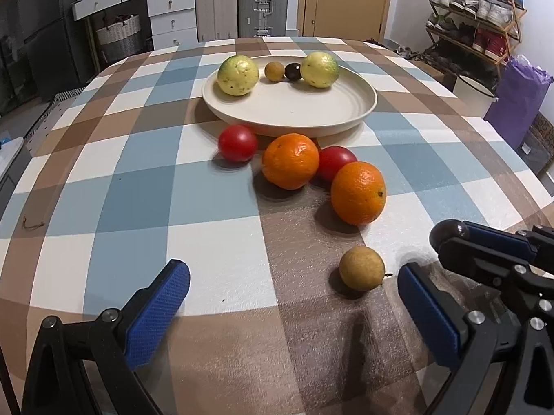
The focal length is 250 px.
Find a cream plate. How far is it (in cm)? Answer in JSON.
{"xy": [292, 118], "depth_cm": 25.5}
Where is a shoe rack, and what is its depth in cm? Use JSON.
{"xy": [476, 24], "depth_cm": 101.4}
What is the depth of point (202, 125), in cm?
24.3
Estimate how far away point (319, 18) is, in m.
1.98
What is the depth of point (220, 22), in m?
1.44
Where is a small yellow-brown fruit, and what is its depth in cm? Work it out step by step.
Pixel: (362, 269)
Edge pixels: (342, 281), (381, 257)
Apparent span = √((381 - 342)² + (281 - 257)²) = 46 px
Real span ≈ 2.5 cm
Depth = focal length · real span / apparent span = 250 · 2.5 / 46 = 13.6 cm
